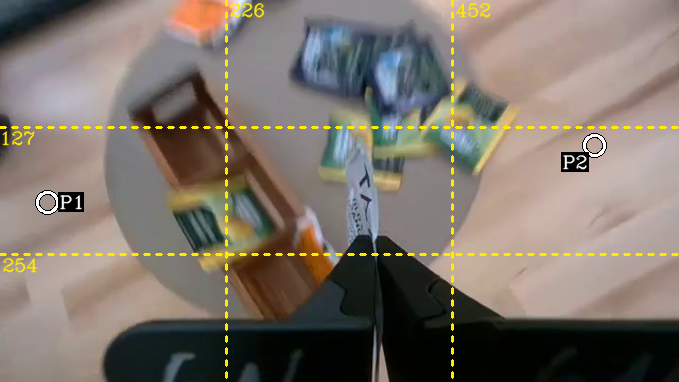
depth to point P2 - 31.3 centimetres.
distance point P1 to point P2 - 52.9 centimetres.
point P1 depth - 33.8 centimetres.
